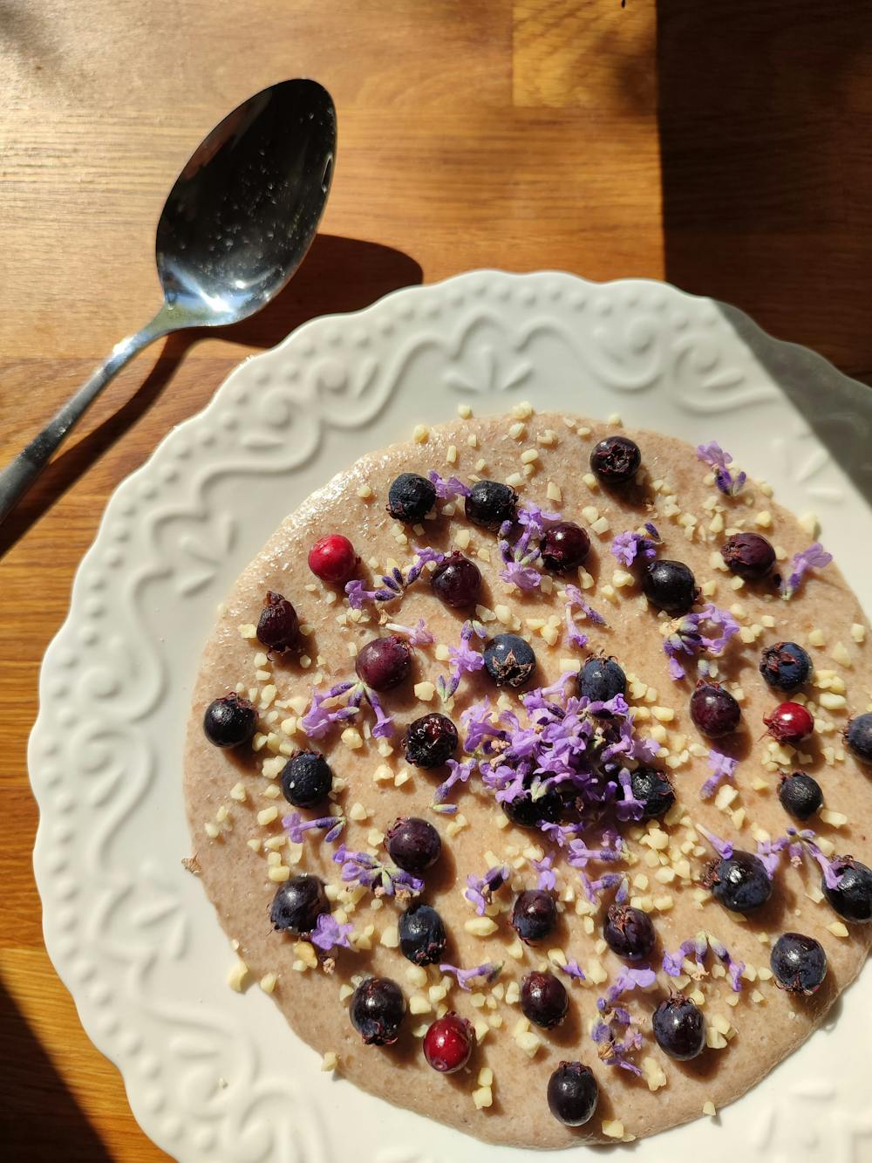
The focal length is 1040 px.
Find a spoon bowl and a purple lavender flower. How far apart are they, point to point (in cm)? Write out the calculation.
Spoon bowl: at (247, 206), depth ≈ 23.9 cm
Purple lavender flower: at (697, 639), depth ≈ 22.2 cm
Gap across the image ≈ 13.9 cm
Depth gap = 23.9 - 22.2 = 1.7 cm
Total distance = sqrt(gap across the image^2 + depth gap^2) = sqrt(13.9^2 + 1.7^2) = 14.0 cm
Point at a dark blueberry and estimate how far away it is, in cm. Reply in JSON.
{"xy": [378, 1011], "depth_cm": 20.3}
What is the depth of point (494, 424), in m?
0.231
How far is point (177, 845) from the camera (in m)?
0.216
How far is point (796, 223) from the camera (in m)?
0.248
